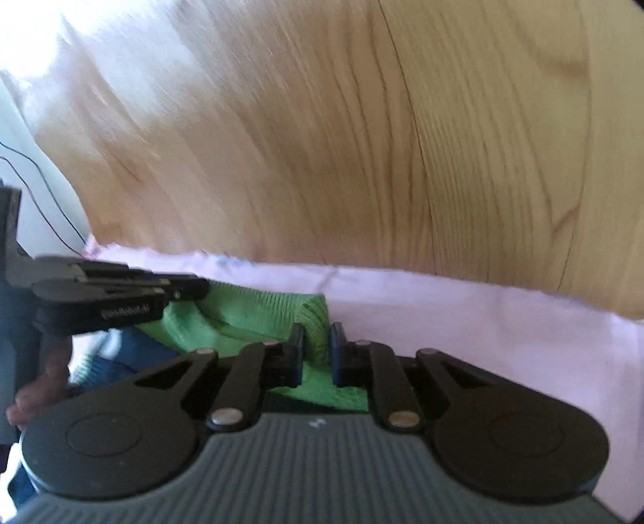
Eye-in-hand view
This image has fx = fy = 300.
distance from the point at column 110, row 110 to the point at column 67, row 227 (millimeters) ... 567
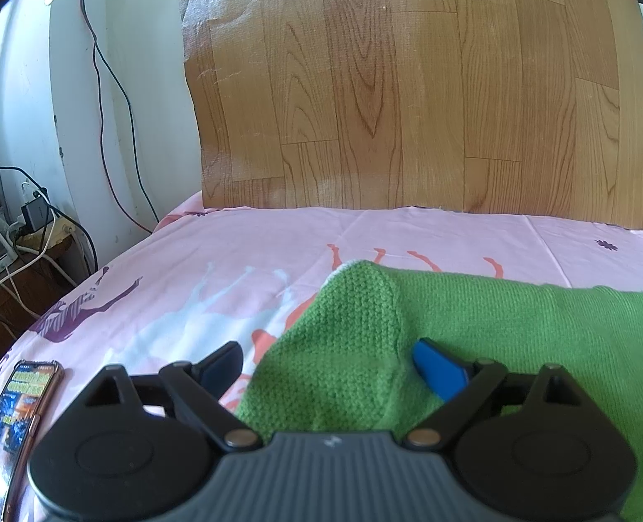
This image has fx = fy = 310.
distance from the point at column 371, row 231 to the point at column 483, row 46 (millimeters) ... 284
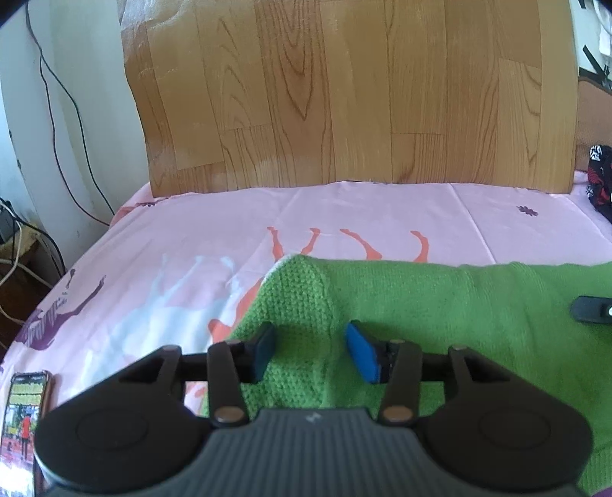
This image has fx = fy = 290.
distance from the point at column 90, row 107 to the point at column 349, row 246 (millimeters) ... 534
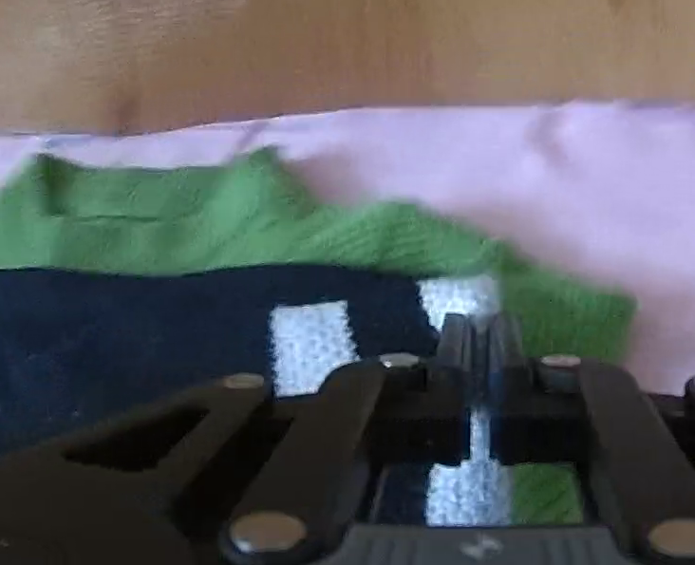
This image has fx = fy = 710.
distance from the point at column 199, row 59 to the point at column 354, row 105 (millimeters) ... 63
